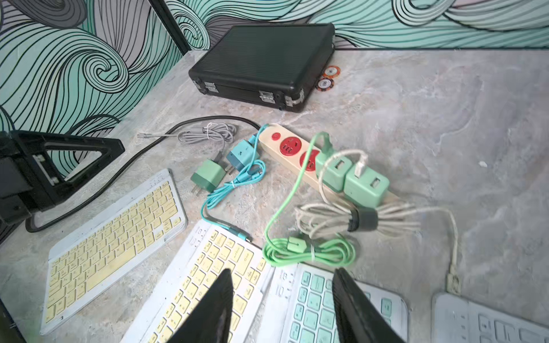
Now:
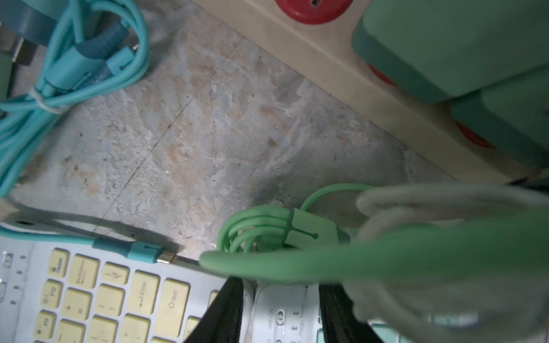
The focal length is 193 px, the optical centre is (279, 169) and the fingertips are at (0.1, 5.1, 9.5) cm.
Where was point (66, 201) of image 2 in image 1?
[222, 215]
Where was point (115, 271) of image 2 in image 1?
[230, 241]
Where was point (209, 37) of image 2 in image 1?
[281, 171]
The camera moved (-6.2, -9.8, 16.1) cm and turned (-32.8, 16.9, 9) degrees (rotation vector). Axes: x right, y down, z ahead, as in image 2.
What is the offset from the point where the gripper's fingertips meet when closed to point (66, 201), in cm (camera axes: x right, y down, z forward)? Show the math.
Same point in image 1: (222, 215)
Lens distortion: small
With the camera's turn undone = (222, 215) rotated by (32.8, -16.9, -9) degrees = (149, 114)
Shift in y = 114 − 201 = -87 px
Pixels from centre = 114 − 169 = -55 px
Depth = (focal length × move down − pixels from centre × move ahead) / shift = (193 × (-9.8) − (-55) × 16.1) / (-87) = (-1891.4 − (-885.5)) / (-87) = -1005.9 / (-87) = 11.6 cm
Right of the camera = (x − centre x) × depth / focal length = (66 − 279) × 11.6 / 193 = -12.8 cm
Down from the camera = (y − centre y) × depth / focal length = (201 − 169) × 11.6 / 193 = 1.9 cm
From the fingertips = (right, down, depth) − fingertips = (-12.8, 1.9, 11.6) − (0.1, 5.1, 9.5) = (-12.9, -3.2, 2.1) cm
Between the fingers? no
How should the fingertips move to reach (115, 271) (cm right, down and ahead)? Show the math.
Same point in image 1: (230, 241)
Lens distortion: small
With the camera's turn undone = (230, 241) rotated by (32.8, -16.9, -9) degrees = (170, 140)
Shift in y = 140 − 271 = -131 px
Pixels from centre = 140 − 169 = -29 px
Depth = (focal length × move down − pixels from centre × move ahead) / shift = (193 × (-9.8) − (-29) × 16.1) / (-131) = (-1891.4 − (-466.9)) / (-131) = -1424.5 / (-131) = 10.9 cm
Right of the camera ≈ -9.3 cm
Down from the camera ≈ 5.5 cm
From the fingertips = (right, down, depth) − fingertips = (-9.3, 5.5, 10.9) − (0.1, 5.1, 9.5) = (-9.4, 0.4, 1.4) cm
Between the fingers? no
